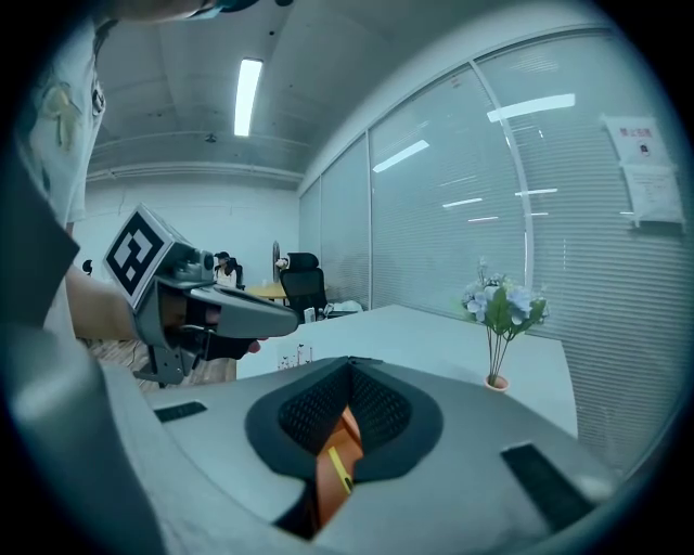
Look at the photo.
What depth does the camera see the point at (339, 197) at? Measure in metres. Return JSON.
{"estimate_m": 1.83}
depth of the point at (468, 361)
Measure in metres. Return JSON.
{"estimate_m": 0.43}
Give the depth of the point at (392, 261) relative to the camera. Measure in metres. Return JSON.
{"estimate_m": 1.22}
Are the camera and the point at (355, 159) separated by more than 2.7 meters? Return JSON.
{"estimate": false}
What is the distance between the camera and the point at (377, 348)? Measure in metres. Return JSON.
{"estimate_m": 0.57}
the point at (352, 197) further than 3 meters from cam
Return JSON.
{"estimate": false}
